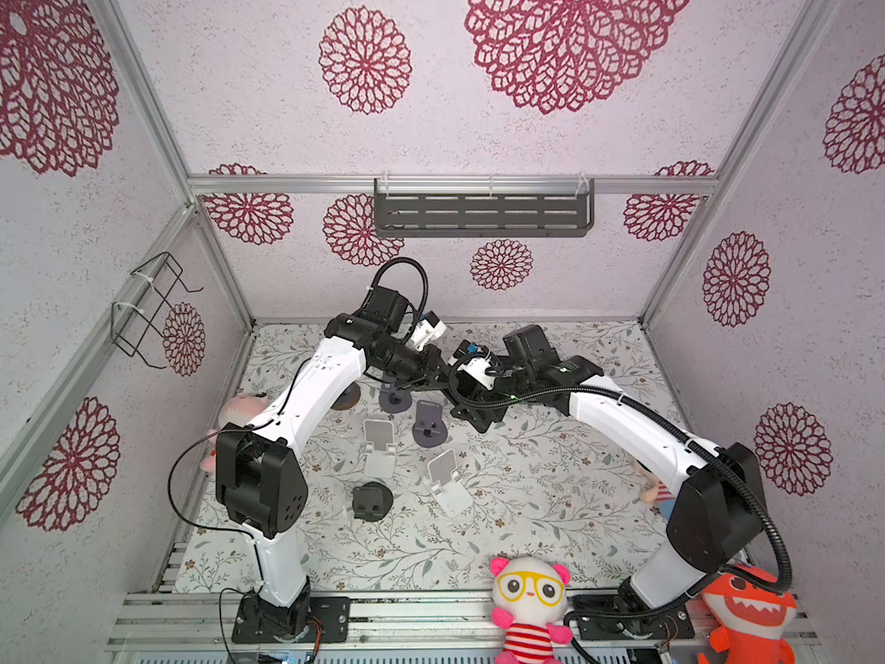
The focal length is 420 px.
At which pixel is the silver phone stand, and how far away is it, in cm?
(379, 436), 91.4 cm
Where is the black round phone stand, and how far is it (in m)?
(373, 503), 0.846 m
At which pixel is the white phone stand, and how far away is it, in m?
(448, 486), 0.899 m
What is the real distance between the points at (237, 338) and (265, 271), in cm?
24.4
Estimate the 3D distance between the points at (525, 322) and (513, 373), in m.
0.552
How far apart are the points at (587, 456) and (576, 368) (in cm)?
43.1
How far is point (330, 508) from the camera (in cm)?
88.7
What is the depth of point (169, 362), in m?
0.921
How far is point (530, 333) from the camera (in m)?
0.667
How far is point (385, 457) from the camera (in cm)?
93.6
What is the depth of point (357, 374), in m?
0.604
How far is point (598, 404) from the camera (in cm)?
56.0
